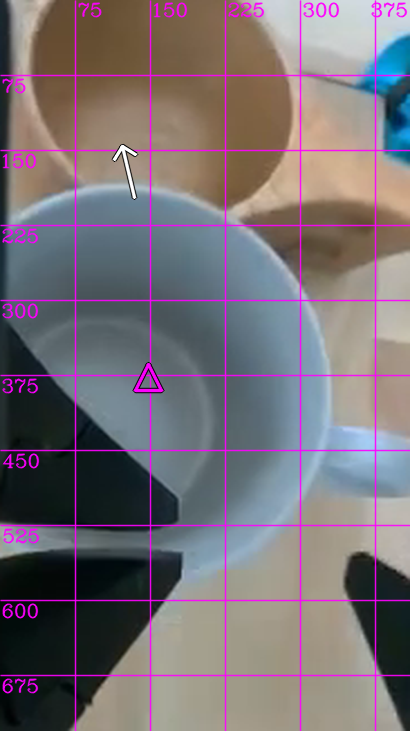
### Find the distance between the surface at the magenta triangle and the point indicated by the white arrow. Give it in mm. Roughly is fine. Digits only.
84

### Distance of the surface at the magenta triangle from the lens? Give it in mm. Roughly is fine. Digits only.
282

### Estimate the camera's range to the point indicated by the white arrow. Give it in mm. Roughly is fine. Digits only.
279

